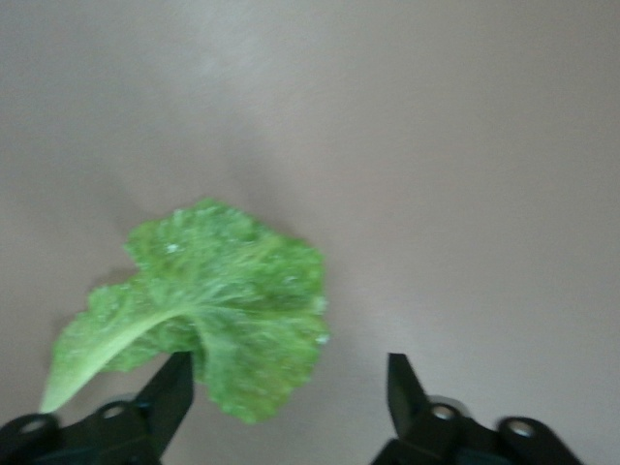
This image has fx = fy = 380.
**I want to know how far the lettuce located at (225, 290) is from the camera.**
The lettuce sits about 220 millimeters away.

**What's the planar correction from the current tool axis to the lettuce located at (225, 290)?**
You'd move 41 millimeters to the left and 26 millimeters up.

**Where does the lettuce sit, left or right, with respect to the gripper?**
Should be left.

